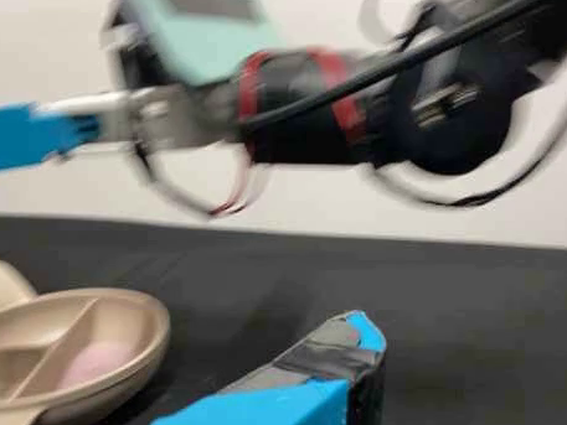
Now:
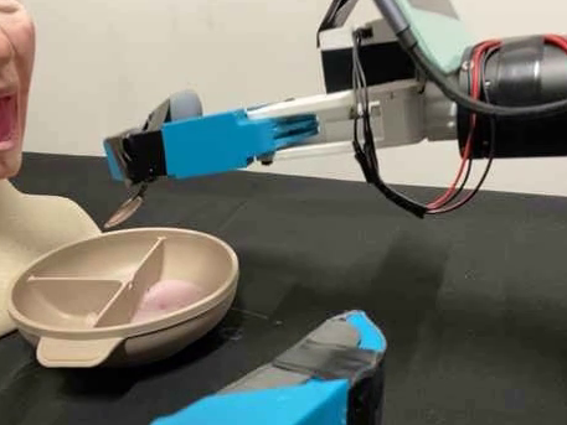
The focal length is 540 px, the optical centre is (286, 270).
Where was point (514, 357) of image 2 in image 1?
[424, 403]
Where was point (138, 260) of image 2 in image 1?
[67, 325]
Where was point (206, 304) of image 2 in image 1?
[133, 366]
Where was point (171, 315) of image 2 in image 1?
[97, 380]
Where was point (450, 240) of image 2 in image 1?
[373, 291]
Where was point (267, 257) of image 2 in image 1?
[199, 314]
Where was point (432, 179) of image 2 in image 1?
[359, 230]
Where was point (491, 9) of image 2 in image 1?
hidden
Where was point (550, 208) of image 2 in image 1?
[464, 257]
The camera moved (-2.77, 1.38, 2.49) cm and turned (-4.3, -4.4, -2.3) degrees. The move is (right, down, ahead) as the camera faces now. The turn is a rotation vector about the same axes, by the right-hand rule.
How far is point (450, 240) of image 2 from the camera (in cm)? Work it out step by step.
Match in image 1: (373, 291)
Lens distortion: small
Without the rotation = (373, 291) rotated by (4.3, 4.4, 2.3) degrees = (416, 255)
Parallax in x = 416 - 450 = -34 px
Pixels from centre = 416 - 286 = 130 px
Depth = (focal length × move right - pixels from centre × move ahead) / parallax = (540 × (-2.77) - 130 × 2.49) / (-34) = (-1495.8 - 323.7) / (-34) = -1819.5 / (-34) = 53.5 cm
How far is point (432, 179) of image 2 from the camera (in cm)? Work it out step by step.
Match in image 1: (359, 230)
Lens distortion: small
Without the rotation = (359, 230) rotated by (4.3, 4.4, 2.3) degrees = (405, 192)
Parallax in x = 405 - 432 = -27 px
Pixels from centre = 405 - 286 = 119 px
Depth = (focal length × move right - pixels from centre × move ahead) / parallax = (540 × (-2.77) - 119 × 2.49) / (-27) = (-1495.8 - 296.31) / (-27) = -1792.11 / (-27) = 66.4 cm
